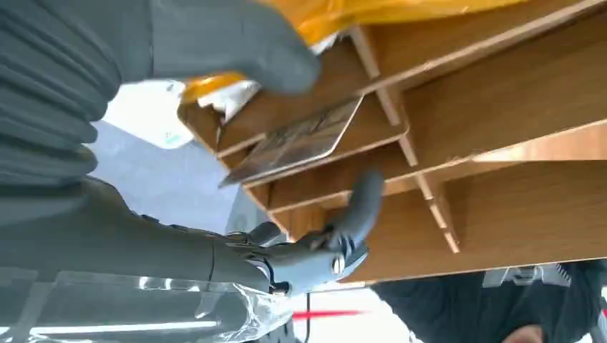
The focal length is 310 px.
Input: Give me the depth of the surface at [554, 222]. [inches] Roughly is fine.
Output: ~7 inches.
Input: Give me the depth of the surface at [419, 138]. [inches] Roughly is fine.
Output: ~6 inches.
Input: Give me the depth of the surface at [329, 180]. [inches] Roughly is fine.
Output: ~7 inches.
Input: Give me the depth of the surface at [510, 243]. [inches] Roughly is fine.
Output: ~7 inches.
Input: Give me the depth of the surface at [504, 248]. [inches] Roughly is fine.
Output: ~7 inches.
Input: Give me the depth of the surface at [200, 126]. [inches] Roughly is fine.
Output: ~7 inches.
